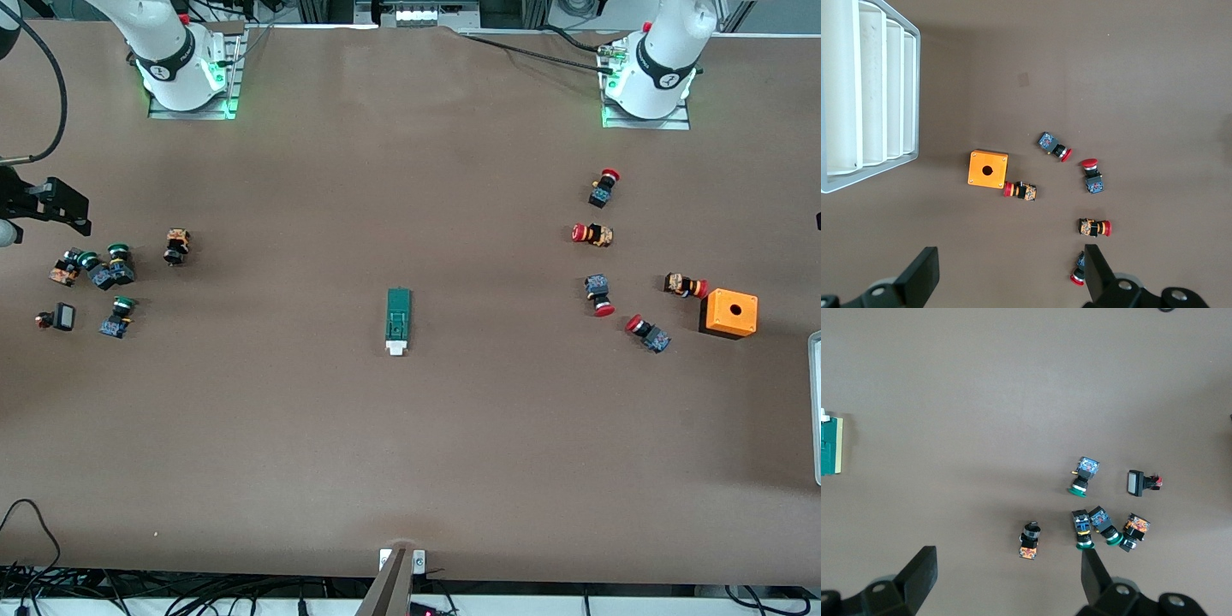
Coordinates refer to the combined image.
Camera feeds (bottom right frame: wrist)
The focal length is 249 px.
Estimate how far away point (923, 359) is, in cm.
50.6
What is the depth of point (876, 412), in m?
0.524
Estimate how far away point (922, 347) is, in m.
0.503
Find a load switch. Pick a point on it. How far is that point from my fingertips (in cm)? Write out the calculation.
Where the fingertips would meet: at (1011, 553), depth: about 16.4 cm
Load switch: at (831, 445), depth: about 50.7 cm
Ahead = object depth - fingertip depth = 50.7 - 16.4 = 34.3 cm
Right of the fingertips: about -39.6 cm
Down from the fingertips: about -9.6 cm
Total distance = sqrt(ahead^2 + right^2 + down^2) = sqrt(34.3^2 + (-39.6)^2 + (-9.6)^2) = 53.3 cm
